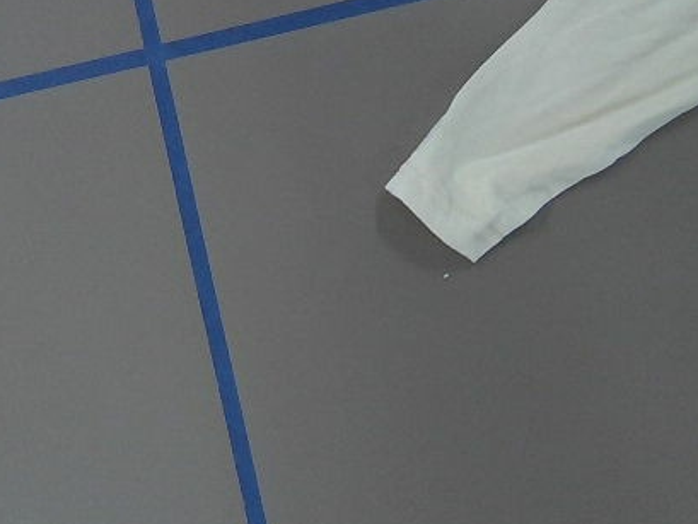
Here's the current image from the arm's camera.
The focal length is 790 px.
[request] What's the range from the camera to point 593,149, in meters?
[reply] Approximately 0.444 meters
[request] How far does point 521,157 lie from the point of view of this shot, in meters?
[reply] Approximately 0.443 meters
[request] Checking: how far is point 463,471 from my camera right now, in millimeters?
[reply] Approximately 449 millimeters
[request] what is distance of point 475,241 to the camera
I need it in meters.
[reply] Approximately 0.439 meters
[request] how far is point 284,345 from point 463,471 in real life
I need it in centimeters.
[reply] Approximately 12.0 centimeters
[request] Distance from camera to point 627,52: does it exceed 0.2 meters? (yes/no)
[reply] Yes
